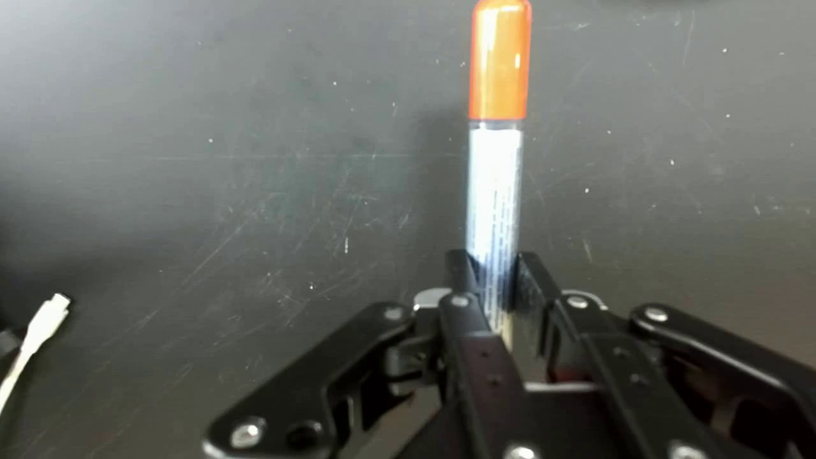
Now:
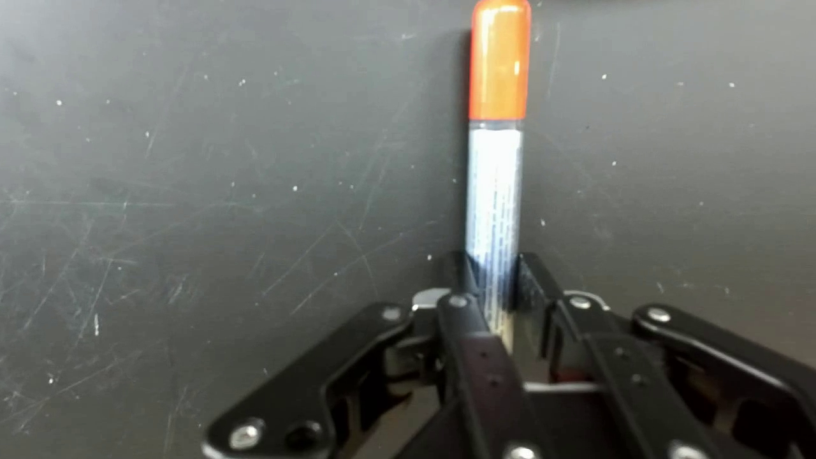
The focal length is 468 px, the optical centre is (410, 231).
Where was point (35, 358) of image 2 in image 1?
[302, 271]
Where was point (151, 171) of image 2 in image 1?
[393, 131]
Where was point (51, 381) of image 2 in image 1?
[312, 288]
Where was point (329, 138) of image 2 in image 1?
hidden
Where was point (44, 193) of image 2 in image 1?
[319, 149]
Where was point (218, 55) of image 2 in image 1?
[446, 44]
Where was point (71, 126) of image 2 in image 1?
[340, 100]
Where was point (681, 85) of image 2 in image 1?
[781, 53]
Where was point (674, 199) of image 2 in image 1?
[772, 141]
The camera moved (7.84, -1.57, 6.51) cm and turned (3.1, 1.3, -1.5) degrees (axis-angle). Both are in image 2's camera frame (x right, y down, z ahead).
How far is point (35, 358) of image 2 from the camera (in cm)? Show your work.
In image 1: (302, 271)
Lens distortion: small
Without the rotation = (302, 271) rotated by (-3.1, -1.3, 1.5) degrees = (289, 294)
Disparity in x = 289 - 35 = 254 px
Pixels from centre = 289 - 410 = -121 px
Depth = (focal length * move right - pixels from centre * move ahead) / disparity = (468 * 7.84 - (-121) * 6.51) / 254 = (3669.12 - (-787.71)) / 254 = 4456.83 / 254 = 17.5 cm
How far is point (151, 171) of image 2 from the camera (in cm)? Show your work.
In image 1: (393, 131)
Lens distortion: small
Without the rotation = (393, 131) rotated by (-3.1, -1.3, 1.5) degrees = (385, 157)
Disparity in x = 385 - 151 = 234 px
Pixels from centre = 385 - 410 = -25 px
Depth = (focal length * move right - pixels from centre * move ahead) / disparity = (468 * 7.84 - (-25) * 6.51) / 234 = (3669.12 - (-162.75)) / 234 = 3831.87 / 234 = 16.4 cm
